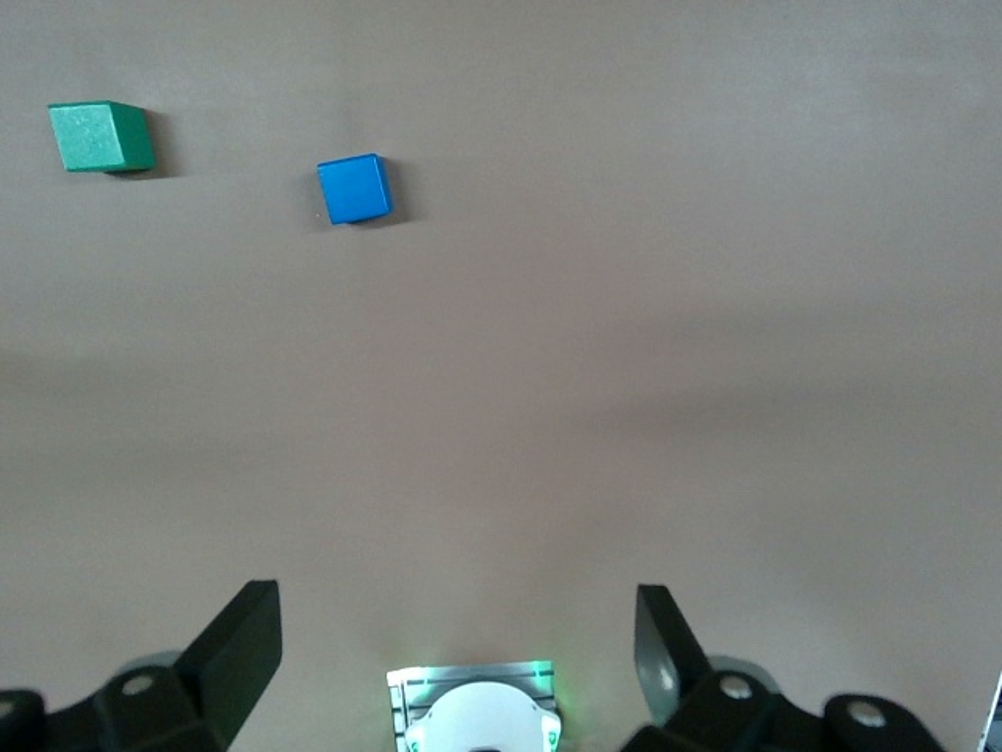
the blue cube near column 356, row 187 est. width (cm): 5.3
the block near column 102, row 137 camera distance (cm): 47.6
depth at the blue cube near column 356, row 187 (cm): 50.2
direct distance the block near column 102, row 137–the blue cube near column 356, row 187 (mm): 200
